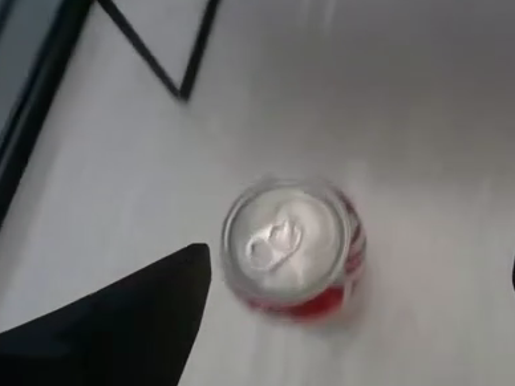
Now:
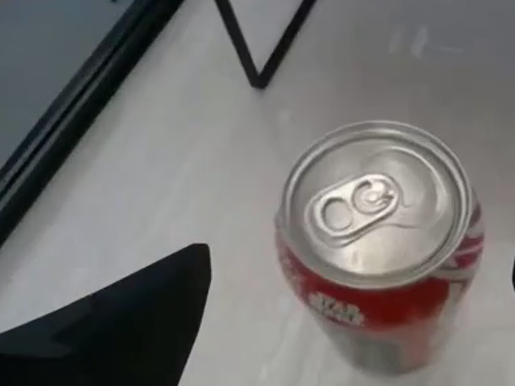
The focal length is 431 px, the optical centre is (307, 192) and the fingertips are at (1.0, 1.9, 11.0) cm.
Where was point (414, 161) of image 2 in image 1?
[309, 206]
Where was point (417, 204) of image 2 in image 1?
[314, 239]
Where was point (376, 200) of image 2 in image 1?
[286, 240]
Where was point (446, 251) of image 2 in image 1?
[338, 266]
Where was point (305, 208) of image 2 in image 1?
[239, 248]
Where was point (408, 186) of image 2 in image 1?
[305, 226]
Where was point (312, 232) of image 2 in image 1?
[246, 267]
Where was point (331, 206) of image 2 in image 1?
[256, 247]
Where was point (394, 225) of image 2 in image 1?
[301, 255]
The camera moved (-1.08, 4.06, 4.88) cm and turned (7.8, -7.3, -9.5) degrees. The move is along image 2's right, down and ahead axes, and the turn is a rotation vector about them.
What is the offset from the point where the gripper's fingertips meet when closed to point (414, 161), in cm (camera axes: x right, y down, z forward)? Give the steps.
Match in image 1: (309, 206)
Lens distortion: small
Without the rotation = (309, 206) rotated by (-7.8, 7.3, 9.5) degrees = (357, 270)
Shift in y = 270 - 161 = 109 px
Pixels from centre = 270 - 192 = 78 px
Depth = (focal length * move down - pixels from centre * move ahead) / shift = (431 * 4.06 - 78 * 4.88) / 109 = (1749.86 - 380.64) / 109 = 1369.22 / 109 = 12.6 cm
Right of the camera = (x - centre x) * depth / focal length = (414 - 307) * 12.6 / 431 = 3.1 cm
Down from the camera = (y - centre y) * depth / focal length = (161 - 192) * 12.6 / 431 = -0.9 cm
From the fingertips = (right, down, depth) - fingertips = (3.1, -0.9, 12.6) - (1.0, 1.9, 11.0) = (2.1, -2.8, 1.6) cm
Is that point where the fingertips would close? no
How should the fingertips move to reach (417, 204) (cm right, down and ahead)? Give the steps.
Match in image 1: (314, 239)
Lens distortion: small
Without the rotation = (314, 239) rotated by (-7.8, 7.3, 9.5) degrees = (357, 305)
Shift in y = 305 - 204 = 101 px
Pixels from centre = 305 - 192 = 113 px
Depth = (focal length * move down - pixels from centre * move ahead) / shift = (431 * 4.06 - 113 * 4.88) / 101 = (1749.86 - 551.44) / 101 = 1198.42 / 101 = 11.9 cm
Right of the camera = (x - centre x) * depth / focal length = (417 - 307) * 11.9 / 431 = 3.0 cm
Down from the camera = (y - centre y) * depth / focal length = (204 - 192) * 11.9 / 431 = 0.3 cm
From the fingertips = (right, down, depth) - fingertips = (3.0, 0.3, 11.9) - (1.0, 1.9, 11.0) = (2.0, -1.6, 0.9) cm
Is that point where the fingertips would close? maybe
